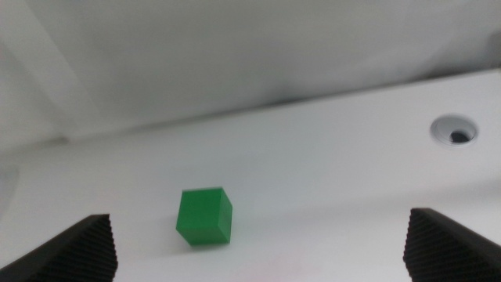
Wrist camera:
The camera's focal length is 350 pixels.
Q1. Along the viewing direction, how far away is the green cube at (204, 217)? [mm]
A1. Close to 397 mm.

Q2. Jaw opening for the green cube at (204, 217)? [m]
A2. 0.068 m, roughly.

